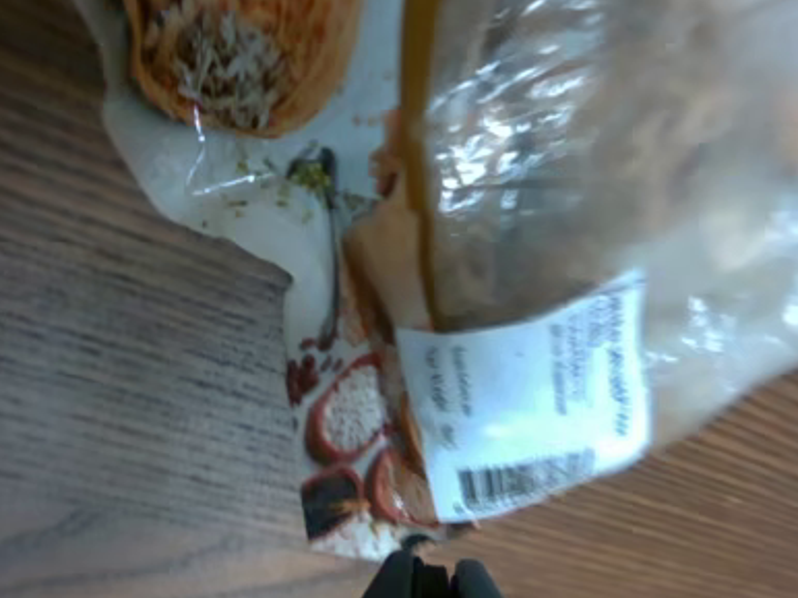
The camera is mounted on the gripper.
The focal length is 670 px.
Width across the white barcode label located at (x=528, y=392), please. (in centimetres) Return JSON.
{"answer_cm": 3.7}
